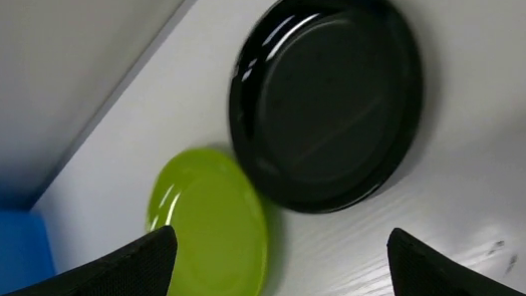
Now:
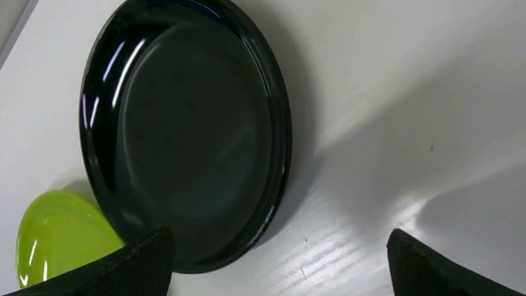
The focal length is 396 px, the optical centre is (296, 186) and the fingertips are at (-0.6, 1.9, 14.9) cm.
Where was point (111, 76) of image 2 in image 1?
[271, 43]
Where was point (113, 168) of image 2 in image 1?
[253, 123]
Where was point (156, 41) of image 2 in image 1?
[313, 22]
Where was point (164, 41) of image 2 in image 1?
[320, 22]
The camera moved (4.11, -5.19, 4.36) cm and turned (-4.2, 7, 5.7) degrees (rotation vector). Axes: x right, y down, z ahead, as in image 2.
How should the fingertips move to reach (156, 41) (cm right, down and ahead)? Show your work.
Match in image 1: (313, 22)
Lens distortion: small
Without the rotation = (313, 22) rotated by (4.2, -7, -5.7) degrees = (246, -12)
Shift in x = 246 − 156 = 90 px
Pixels from centre = 246 − 296 = -50 px
Depth = (focal length × move right − pixels from centre × move ahead) ÷ shift = (396 × 4.11 − (-50) × 4.36) ÷ 90 = (1627.56 − (-218)) ÷ 90 = 1845.56 ÷ 90 = 20.5 cm
Right of the camera = (x − centre x) × depth ÷ focal length = (156 − 296) × 20.5 ÷ 396 = -7.2 cm
Down from the camera = (y − centre y) × depth ÷ focal length = (41 − 186) × 20.5 ÷ 396 = -7.5 cm
From the fingertips = (right, down, depth) − fingertips = (-7.2, -7.5, 20.5) − (-0.6, 1.9, 14.9) = (-6.6, -9.4, 5.6) cm
Would the fingertips close on that exact spot? no
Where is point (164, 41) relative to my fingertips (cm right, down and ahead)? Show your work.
Match in image 1: (320, 22)
Lens distortion: small
Without the rotation = (320, 22) rotated by (4.2, -7, -5.7) degrees = (253, -13)
Shift in x = 253 − 164 = 89 px
Pixels from centre = 253 − 296 = -43 px
Depth = (focal length × move right − pixels from centre × move ahead) ÷ shift = (396 × 4.11 − (-43) × 4.36) ÷ 89 = (1627.56 − (-187.48)) ÷ 89 = 1815.04 ÷ 89 = 20.4 cm
Right of the camera ≈ -6.9 cm
Down from the camera ≈ -7.6 cm
From the fingertips = (right, down, depth) − fingertips = (-6.9, -7.6, 20.4) − (-0.6, 1.9, 14.9) = (-6.3, -9.5, 5.5) cm
Would the fingertips close on that exact spot? no
